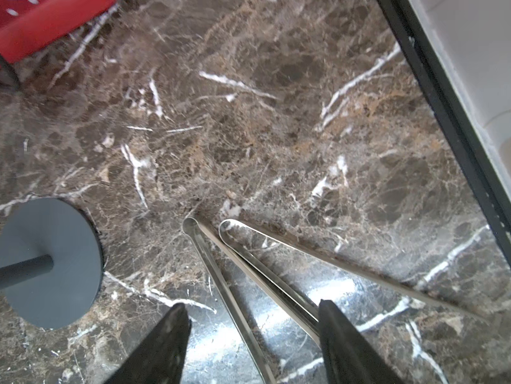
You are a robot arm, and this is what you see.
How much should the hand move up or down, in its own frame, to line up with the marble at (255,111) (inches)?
2.3 up
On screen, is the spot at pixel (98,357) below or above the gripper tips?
below
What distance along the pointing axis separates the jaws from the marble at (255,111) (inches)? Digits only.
6.5
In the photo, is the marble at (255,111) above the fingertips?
yes
